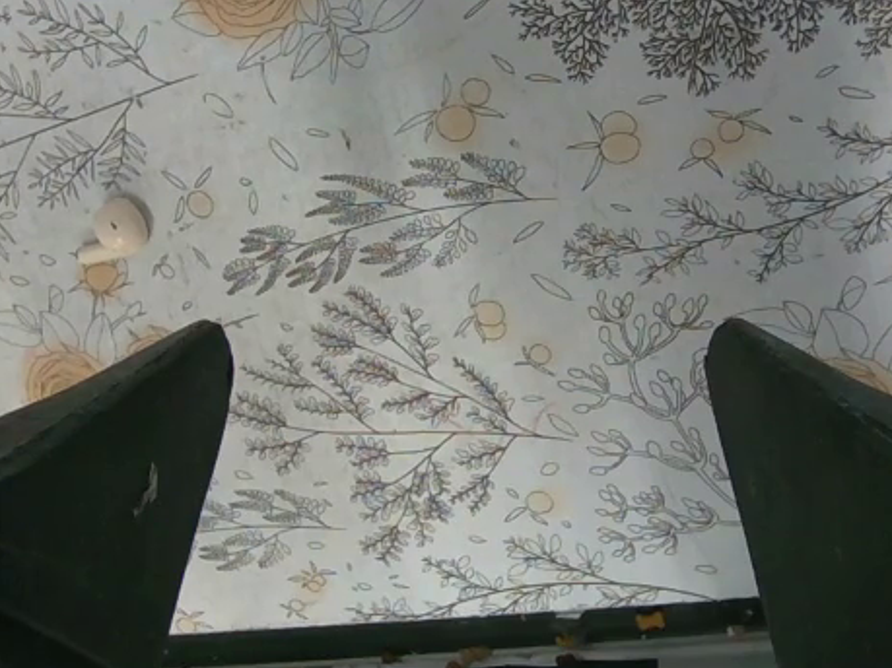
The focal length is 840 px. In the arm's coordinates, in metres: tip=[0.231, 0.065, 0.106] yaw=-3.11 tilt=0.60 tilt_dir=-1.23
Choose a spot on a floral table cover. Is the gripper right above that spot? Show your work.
Floral table cover: at (807, 53)
Spot straight below the gripper: (545, 193)
Gap right in the picture ~ 0.068 m
Gap up in the picture ~ 0.042 m
Picture right, in the arm's axes = (cos(yaw), sin(yaw)) = (cos(-3.11), sin(-3.11)) = (-1.000, -0.032)
Picture up, in the arm's axes = (-sin(yaw), cos(yaw)) = (0.032, -1.000)
Move = gap right * picture right + gap up * picture up = 0.068 * (-1.000, -0.032) + 0.042 * (0.032, -1.000) = (-0.067, -0.044) m
Target = tip + move = (0.231, 0.065) + (-0.067, -0.044) = (0.164, 0.021) m
Length of the move = sqrt((-0.067)**2 + (-0.044)**2) = 0.080 m
Lined up (within 0.02 m)? 0.080 >= 0.02, so no
